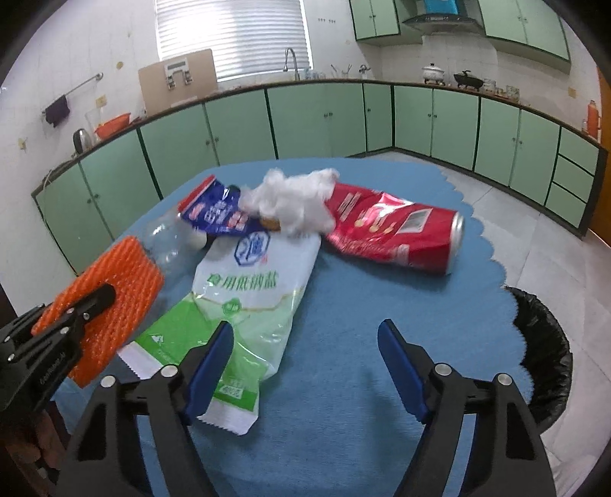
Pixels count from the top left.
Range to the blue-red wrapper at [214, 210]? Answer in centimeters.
Along the camera's viewing axis, the blue-red wrapper at [214, 210] is 22.5 centimeters out.
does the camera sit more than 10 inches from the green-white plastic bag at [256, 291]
No.
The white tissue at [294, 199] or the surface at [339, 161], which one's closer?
When the surface at [339, 161] and the white tissue at [294, 199] are compared by distance to the camera, the closer is the white tissue at [294, 199].
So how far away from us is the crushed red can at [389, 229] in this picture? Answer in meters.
In camera coordinates, the crushed red can at [389, 229] has a depth of 0.198 meters.
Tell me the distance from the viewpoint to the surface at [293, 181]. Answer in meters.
The surface at [293, 181] has a depth from the camera of 0.195 meters.
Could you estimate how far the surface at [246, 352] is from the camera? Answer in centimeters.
From the lens, the surface at [246, 352] is about 13.3 centimeters away.
